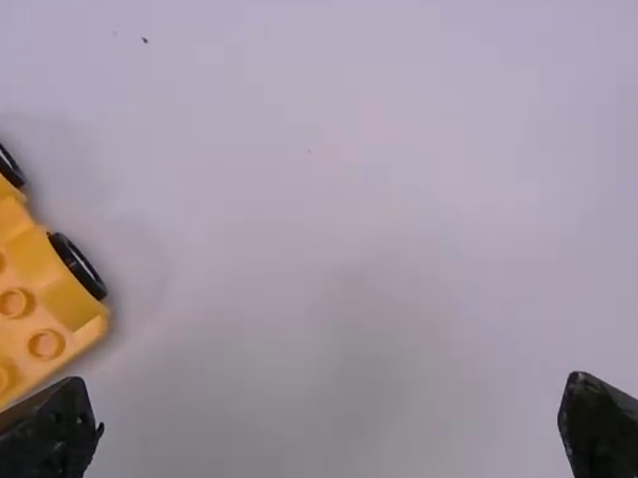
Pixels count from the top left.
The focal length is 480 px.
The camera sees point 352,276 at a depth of 20 centimeters.
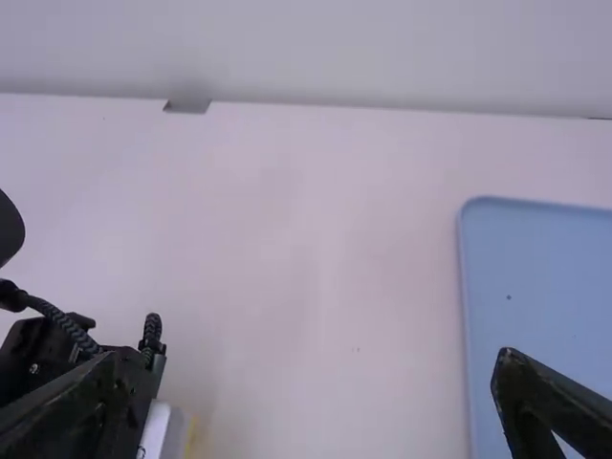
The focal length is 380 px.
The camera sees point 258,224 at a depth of 40 centimeters.
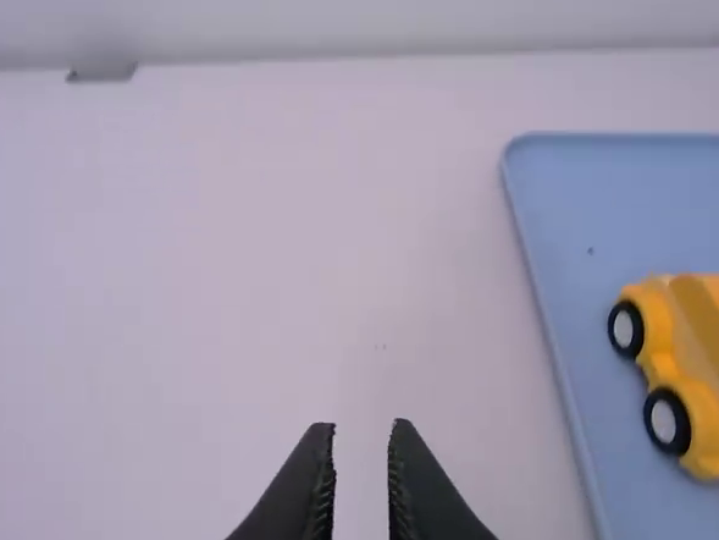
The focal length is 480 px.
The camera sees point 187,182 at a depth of 36 centimeters.
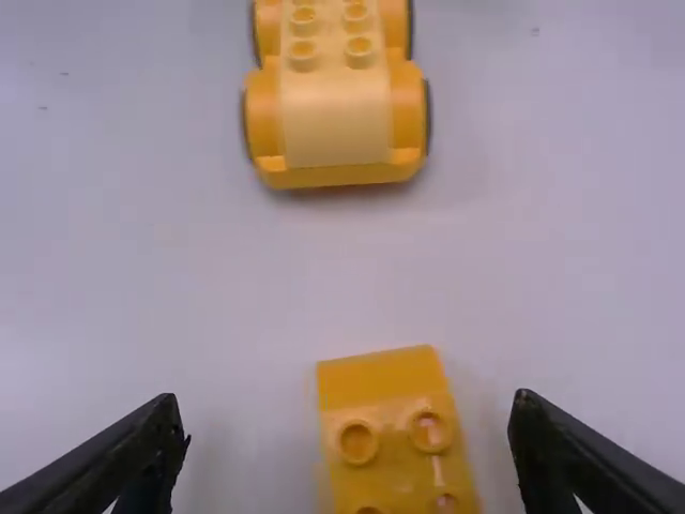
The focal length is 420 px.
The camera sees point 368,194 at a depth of 15 centimeters.
